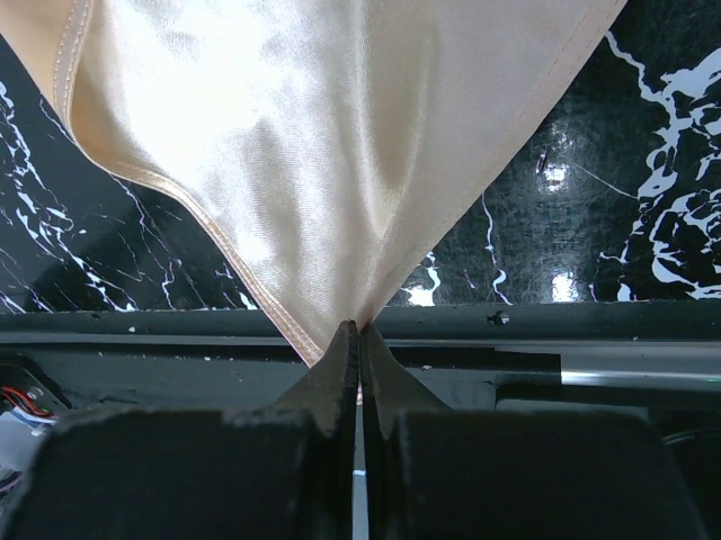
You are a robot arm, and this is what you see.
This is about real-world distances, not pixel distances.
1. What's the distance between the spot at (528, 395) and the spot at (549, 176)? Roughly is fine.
Approximately 12 cm
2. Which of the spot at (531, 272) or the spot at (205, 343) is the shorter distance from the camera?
The spot at (531, 272)
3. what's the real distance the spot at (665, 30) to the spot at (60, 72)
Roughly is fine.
Approximately 22 cm
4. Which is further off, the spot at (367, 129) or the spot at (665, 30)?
The spot at (367, 129)
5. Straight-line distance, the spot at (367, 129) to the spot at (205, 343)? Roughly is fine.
Approximately 21 cm
